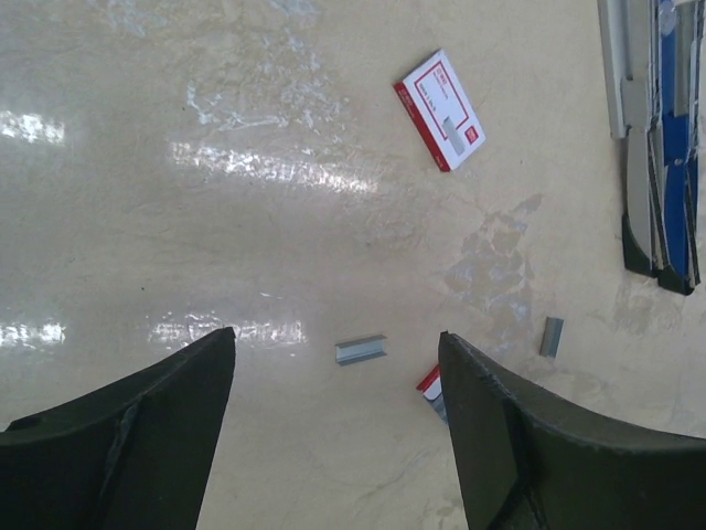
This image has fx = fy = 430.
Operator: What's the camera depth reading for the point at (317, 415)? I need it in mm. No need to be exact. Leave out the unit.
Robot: 284
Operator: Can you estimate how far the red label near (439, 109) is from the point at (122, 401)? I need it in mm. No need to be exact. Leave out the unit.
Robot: 254
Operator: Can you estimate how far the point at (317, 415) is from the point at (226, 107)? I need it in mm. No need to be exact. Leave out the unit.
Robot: 196
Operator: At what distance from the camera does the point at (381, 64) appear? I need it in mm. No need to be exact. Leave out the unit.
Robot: 265
